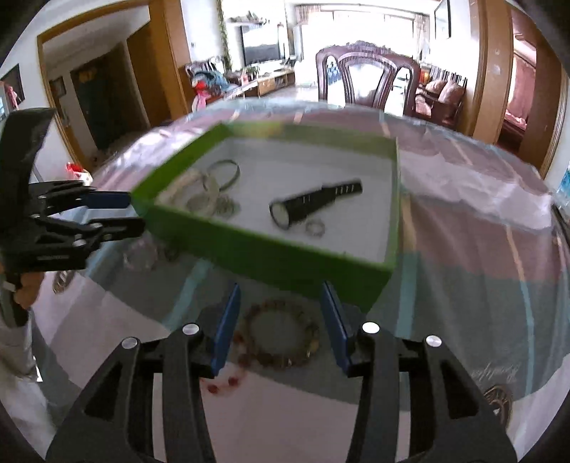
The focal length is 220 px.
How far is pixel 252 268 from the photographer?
18.7cm

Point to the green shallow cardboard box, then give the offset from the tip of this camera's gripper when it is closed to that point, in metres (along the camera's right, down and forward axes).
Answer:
(270, 256), offset (-0.009, -0.018, 0.029)

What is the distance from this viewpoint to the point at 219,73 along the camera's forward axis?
2.493m

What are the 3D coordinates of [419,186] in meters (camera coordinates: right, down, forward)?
(0.204, -0.067, 0.276)

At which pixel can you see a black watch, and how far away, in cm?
(314, 206), 23.5 cm

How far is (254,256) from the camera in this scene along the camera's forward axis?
16.9 cm

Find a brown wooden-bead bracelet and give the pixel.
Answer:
[281, 338]

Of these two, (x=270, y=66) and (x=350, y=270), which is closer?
(x=350, y=270)

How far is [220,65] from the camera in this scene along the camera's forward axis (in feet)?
9.221

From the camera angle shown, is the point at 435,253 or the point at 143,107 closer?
the point at 435,253

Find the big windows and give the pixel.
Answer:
(360, 28)

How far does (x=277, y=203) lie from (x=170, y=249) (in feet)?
0.459

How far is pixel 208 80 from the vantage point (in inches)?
92.54

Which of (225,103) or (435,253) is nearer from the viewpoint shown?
(435,253)

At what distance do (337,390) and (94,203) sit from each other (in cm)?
27.6

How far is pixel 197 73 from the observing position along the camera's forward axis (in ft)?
7.716

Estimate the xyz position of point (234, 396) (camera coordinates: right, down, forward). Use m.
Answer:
(-0.037, 0.128, 0.133)

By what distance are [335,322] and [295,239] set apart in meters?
0.148

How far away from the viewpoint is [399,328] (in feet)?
0.514

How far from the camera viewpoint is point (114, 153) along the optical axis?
269.8 cm

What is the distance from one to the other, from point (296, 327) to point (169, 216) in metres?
0.149
